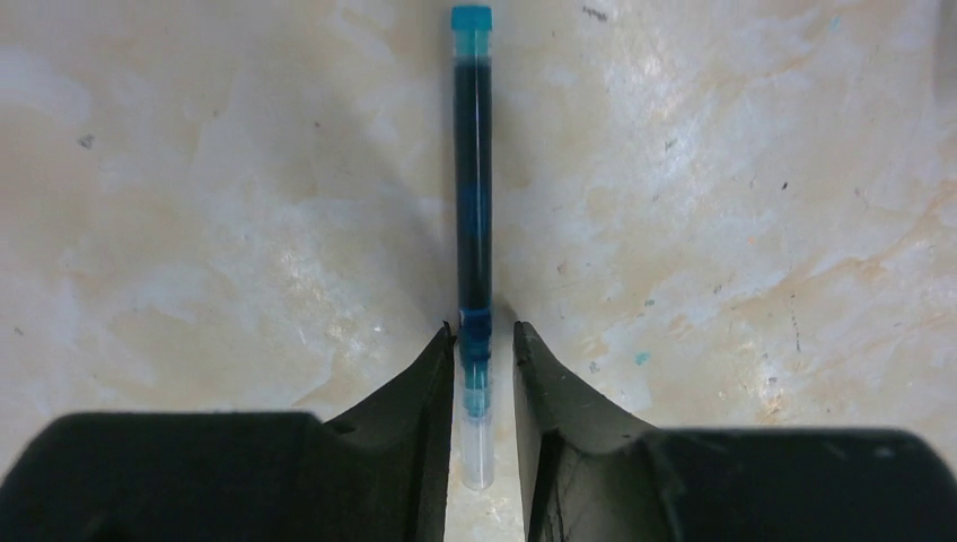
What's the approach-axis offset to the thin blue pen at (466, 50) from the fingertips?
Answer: 3.2 cm
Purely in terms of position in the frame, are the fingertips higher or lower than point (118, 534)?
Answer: higher
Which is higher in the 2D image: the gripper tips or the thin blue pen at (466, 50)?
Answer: the thin blue pen at (466, 50)
